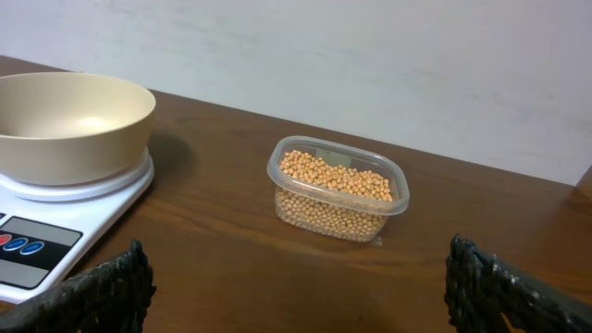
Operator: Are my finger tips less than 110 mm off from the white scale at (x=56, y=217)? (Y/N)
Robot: N
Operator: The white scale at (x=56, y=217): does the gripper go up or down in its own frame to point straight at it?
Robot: Down.
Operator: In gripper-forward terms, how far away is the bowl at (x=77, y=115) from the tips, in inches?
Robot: Approximately 11.0 in.
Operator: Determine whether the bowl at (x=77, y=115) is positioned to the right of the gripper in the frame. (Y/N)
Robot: N
